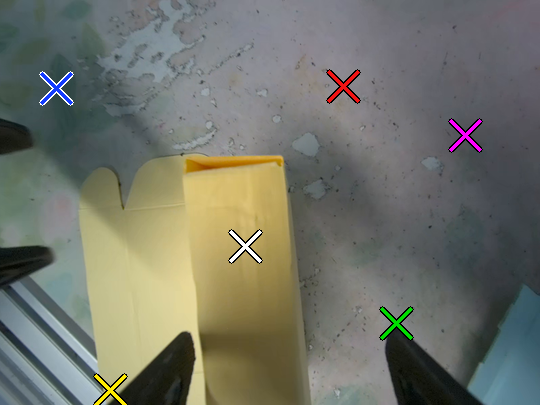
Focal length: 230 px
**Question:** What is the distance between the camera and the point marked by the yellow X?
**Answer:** Looks like 21.2 cm.

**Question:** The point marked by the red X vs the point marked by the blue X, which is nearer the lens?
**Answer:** The point marked by the red X is closest.

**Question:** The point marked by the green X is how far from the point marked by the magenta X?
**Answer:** About 15.3 cm apart.

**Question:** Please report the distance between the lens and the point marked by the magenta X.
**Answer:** 17.3 cm from the camera.

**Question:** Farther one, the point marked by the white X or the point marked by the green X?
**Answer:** The point marked by the green X is further.

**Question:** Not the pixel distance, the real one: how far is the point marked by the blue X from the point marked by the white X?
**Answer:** The distance is about 24.4 cm.

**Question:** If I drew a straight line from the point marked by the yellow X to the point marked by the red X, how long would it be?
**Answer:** Somewhere around 32.3 cm.

